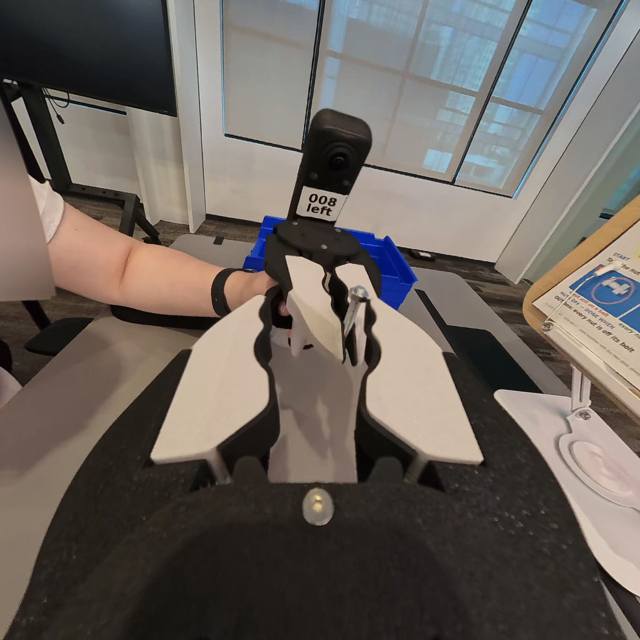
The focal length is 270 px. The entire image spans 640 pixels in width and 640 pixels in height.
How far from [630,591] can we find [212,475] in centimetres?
40.0

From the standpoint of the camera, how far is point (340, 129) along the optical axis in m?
0.180

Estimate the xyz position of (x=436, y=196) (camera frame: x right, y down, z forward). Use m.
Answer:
(1.209, -1.274, 2.777)

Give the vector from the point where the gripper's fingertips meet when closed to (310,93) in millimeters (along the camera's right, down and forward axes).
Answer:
(-83, -1912, 2135)

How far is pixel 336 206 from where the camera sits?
23.3 centimetres

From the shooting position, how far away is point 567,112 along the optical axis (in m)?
2.412

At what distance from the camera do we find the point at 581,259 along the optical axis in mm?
325

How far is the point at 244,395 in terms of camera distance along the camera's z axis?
0.074m

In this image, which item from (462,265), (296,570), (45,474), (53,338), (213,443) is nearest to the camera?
(296,570)

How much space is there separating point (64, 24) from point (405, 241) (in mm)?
2807

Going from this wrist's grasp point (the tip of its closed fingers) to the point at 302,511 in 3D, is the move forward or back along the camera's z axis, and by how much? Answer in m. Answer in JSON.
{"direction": "back", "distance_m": 0.095}

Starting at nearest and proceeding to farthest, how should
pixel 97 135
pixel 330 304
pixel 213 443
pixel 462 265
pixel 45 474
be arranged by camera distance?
pixel 213 443
pixel 330 304
pixel 45 474
pixel 97 135
pixel 462 265

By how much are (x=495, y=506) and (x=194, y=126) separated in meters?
2.835

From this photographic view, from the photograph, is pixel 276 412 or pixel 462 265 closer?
pixel 276 412

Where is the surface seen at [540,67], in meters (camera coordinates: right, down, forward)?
(1.869, -2.138, 2.276)

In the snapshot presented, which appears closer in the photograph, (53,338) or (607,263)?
(607,263)

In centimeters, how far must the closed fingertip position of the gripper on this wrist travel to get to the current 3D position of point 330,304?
2.6

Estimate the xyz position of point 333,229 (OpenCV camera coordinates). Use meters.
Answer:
(0.012, -0.082, 0.242)

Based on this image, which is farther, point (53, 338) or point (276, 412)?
point (53, 338)

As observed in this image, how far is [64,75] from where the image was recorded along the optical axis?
1.140 metres

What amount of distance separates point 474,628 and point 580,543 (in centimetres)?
2.8

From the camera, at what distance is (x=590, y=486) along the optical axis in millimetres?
306

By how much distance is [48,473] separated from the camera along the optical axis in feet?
0.759

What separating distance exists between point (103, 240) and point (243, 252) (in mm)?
328

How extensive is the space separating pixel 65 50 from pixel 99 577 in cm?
184.9

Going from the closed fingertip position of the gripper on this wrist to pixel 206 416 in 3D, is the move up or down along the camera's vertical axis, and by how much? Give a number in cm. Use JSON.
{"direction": "down", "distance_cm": 3.5}

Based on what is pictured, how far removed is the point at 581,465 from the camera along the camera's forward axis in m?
0.322
